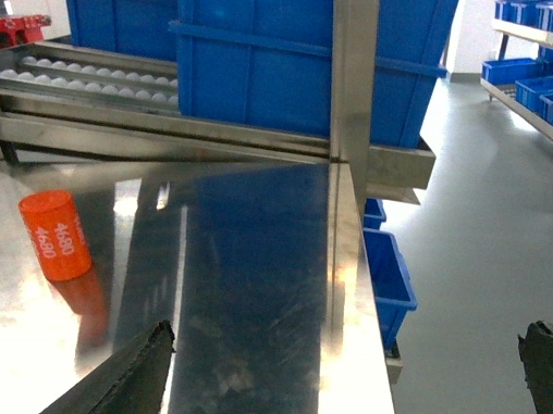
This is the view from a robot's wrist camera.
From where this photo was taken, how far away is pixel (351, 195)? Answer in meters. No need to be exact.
Somewhere near 0.64 m.
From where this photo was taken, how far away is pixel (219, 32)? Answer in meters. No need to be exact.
Somewhere near 0.75 m.
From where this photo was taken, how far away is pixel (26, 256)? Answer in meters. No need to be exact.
Somewhere near 0.50 m.
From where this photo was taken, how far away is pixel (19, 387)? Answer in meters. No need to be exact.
Somewhere near 0.33 m.
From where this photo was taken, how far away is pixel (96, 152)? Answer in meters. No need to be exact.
Somewhere near 0.79 m.
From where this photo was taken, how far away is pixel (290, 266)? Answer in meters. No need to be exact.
Somewhere near 0.47 m.
